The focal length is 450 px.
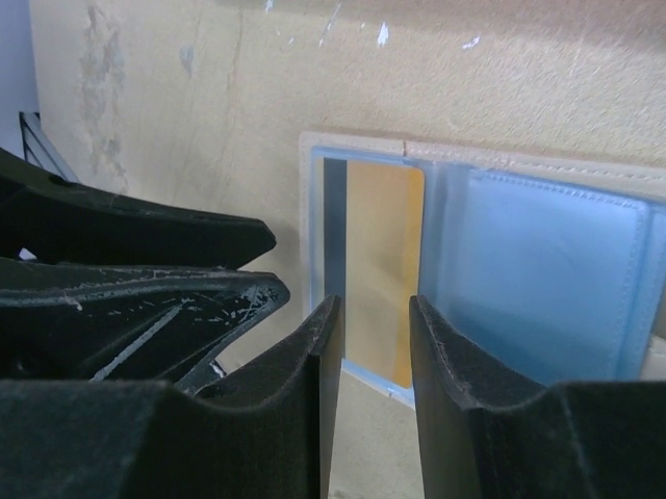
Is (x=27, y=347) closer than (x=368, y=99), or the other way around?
(x=27, y=347)

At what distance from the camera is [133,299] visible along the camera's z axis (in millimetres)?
146

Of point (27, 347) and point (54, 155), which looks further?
point (54, 155)

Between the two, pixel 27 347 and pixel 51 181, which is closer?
pixel 27 347

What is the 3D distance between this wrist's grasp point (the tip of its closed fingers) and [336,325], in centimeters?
3.1

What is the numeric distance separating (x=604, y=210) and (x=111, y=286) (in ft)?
0.458

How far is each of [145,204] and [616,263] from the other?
0.544 ft

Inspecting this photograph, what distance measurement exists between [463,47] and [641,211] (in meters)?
0.073

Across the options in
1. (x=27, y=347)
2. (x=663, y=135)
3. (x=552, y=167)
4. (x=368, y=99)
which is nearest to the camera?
(x=663, y=135)

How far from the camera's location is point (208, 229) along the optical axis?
188 millimetres

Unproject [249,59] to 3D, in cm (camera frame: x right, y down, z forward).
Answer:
(-4.0, -9.1, 22.3)

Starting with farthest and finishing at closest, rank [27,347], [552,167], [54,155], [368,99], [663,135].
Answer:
1. [54,155]
2. [368,99]
3. [27,347]
4. [552,167]
5. [663,135]

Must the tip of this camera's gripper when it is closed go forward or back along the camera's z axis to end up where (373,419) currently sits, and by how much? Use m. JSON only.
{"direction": "forward", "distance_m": 0.056}

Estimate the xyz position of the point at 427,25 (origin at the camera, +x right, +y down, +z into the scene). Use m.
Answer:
(0.031, -0.073, 0.145)

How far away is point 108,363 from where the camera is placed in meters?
0.153

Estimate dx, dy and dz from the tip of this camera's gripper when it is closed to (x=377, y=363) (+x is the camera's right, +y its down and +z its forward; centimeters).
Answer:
(0.4, 3.0, 3.7)

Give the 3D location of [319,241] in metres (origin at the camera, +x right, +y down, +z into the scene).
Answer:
(-0.005, -0.003, 0.201)

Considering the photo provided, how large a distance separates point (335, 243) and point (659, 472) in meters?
0.168

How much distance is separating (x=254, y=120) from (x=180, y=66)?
82mm

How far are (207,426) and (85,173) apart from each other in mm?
481

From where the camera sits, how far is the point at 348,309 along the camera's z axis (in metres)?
0.193

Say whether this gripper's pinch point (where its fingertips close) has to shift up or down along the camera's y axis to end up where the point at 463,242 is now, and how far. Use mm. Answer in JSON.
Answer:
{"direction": "up", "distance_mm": 20}

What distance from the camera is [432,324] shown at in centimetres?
11.0

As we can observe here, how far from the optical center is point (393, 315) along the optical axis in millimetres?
174

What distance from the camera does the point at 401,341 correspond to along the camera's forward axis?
0.570 feet

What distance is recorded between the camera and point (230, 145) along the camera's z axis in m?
0.250

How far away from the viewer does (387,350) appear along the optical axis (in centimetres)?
18.0
